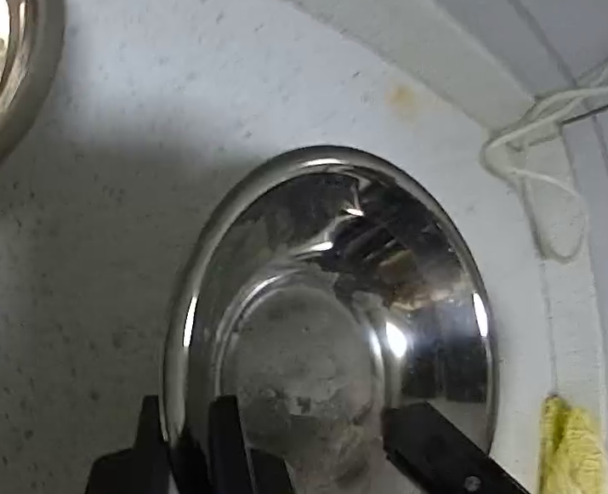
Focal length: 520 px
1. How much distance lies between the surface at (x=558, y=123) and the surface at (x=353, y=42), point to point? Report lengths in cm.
Around 25.5 cm, point to point.
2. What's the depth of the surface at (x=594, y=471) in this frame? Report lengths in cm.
33.2 cm from the camera.
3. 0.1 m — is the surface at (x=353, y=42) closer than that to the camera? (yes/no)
no
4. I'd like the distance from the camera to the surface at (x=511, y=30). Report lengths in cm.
Around 27.3 cm.
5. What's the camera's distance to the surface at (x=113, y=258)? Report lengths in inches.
5.0 in.
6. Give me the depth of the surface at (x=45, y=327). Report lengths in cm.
Estimated at 11.0 cm.
